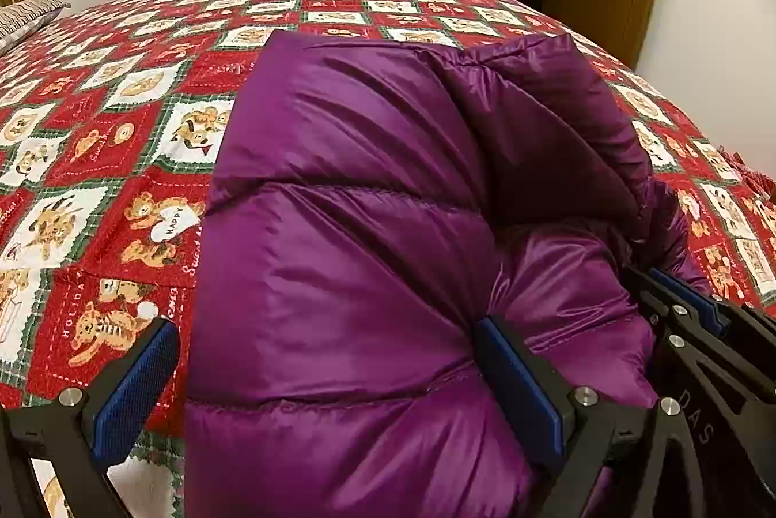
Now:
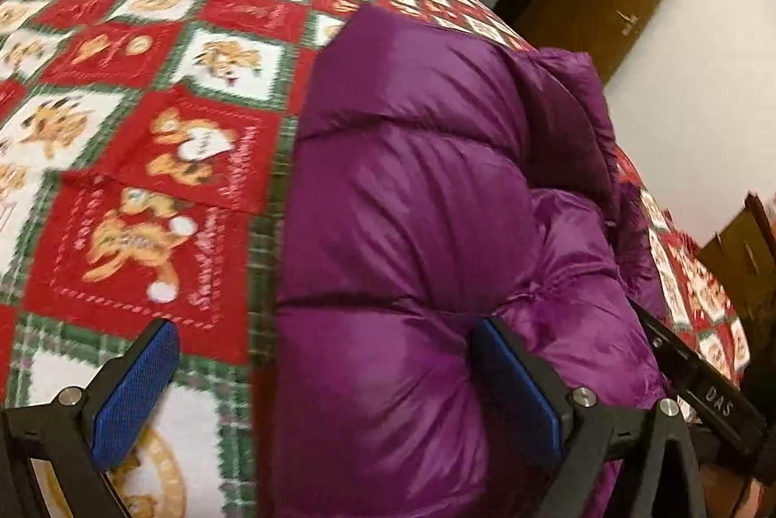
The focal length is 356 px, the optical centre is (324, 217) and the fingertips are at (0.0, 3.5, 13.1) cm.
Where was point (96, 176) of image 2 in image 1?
[77, 272]
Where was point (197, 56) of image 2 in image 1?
[174, 132]
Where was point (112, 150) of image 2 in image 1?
[92, 244]
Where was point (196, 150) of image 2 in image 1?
[166, 230]
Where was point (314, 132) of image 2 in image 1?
[212, 206]
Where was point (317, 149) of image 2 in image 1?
[214, 225]
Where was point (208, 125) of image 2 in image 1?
[179, 202]
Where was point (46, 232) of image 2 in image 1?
[42, 325]
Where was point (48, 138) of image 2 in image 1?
[46, 240]
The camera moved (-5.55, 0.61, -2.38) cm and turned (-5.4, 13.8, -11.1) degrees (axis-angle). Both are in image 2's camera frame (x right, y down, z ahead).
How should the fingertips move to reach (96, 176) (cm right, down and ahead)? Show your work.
Match in image 1: (77, 272)
Lens distortion: too large to triangulate
Depth by eye ≈ 14.4 cm
Right of the camera ≈ -10.9 cm
Down from the camera ≈ -2.0 cm
Offset = (right, down, depth) - fingertips = (-10.9, -2.0, 14.4) - (0.0, 3.5, 13.1) = (-10.9, -5.5, 1.3) cm
Between the fingers? no
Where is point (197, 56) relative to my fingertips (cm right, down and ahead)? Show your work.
Match in image 1: (174, 132)
Lens distortion: significant, but it mostly cancels in the depth
Without the rotation = (174, 132) rotated by (5.4, -13.8, 11.1) degrees = (80, 39)
Shift in x = 80 - 197 = -117 px
Pixels from centre = 80 - 324 = -244 px
Depth = (focal length · move right - pixels from centre · move ahead) / shift = (356 · (-5.55) - (-244) · (-2.38)) / (-117) = (-1975.8 - 580.72) / (-117) = -2556.52 / (-117) = 21.9 cm
Right of the camera ≈ -8.8 cm
Down from the camera ≈ -11.2 cm
Offset = (right, down, depth) - fingertips = (-8.8, -11.2, 21.9) - (0.0, 3.5, 13.1) = (-8.8, -14.7, 8.8) cm
Between the fingers? no
